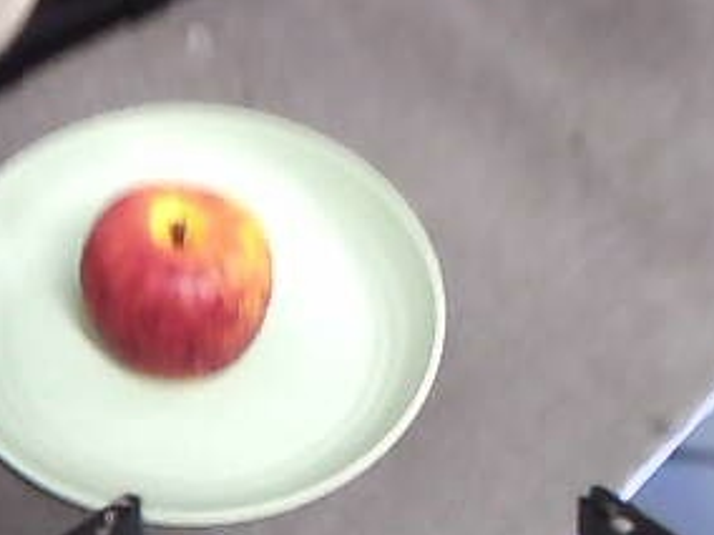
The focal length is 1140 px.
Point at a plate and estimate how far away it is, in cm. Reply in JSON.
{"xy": [323, 378], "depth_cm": 45.8}
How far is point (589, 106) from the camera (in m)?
0.579
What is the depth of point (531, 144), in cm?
55.8
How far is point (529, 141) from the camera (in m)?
0.559
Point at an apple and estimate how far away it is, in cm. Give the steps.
Position in the image: (174, 275)
Edges: (177, 184), (177, 378)
Size in pixels = 378 − 184 = 194 px
True size ≈ 7.3 cm
Depth = focal length × true size / size in pixels = 1140 × 7.3 / 194 = 42.9 cm
